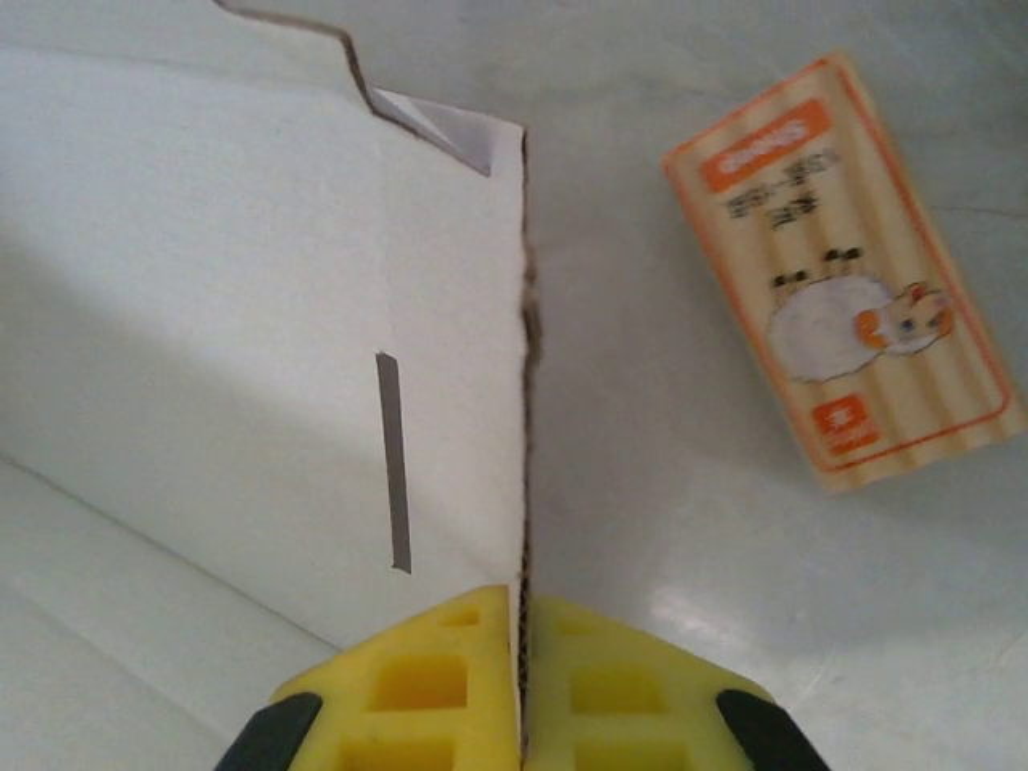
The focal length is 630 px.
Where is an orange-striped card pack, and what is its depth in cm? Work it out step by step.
Pixel: (842, 273)
Opposite edges: (750, 101), (931, 460)
Size in the image = √((931 - 750)² + (460 - 101)²) = 402 px
Real size ≈ 5.9 cm
Distance from the camera = focal length × real size / size in the image = 630 × 5.9 / 402 = 9.2 cm
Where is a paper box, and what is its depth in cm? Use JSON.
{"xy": [241, 289], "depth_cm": 14.4}
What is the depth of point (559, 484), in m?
0.13
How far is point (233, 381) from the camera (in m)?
0.15
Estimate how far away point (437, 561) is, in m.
0.14
